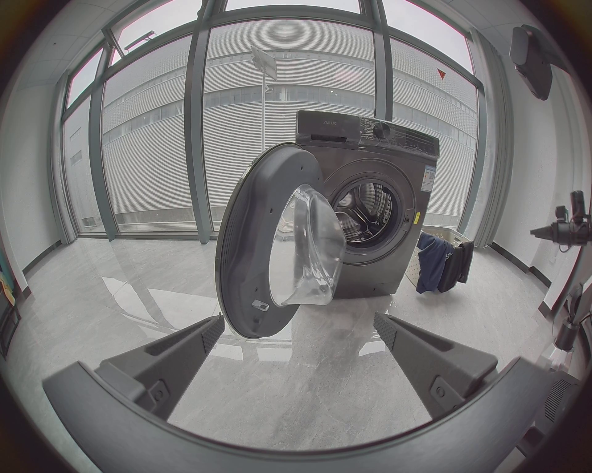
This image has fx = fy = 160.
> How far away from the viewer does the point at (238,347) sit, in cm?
55.7 cm
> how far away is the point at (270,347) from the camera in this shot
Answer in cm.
57.0 cm
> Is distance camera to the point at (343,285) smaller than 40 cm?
nope
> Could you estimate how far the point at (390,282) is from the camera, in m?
0.762 m
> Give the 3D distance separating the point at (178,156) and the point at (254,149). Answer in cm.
69.8 cm
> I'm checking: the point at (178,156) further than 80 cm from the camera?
yep
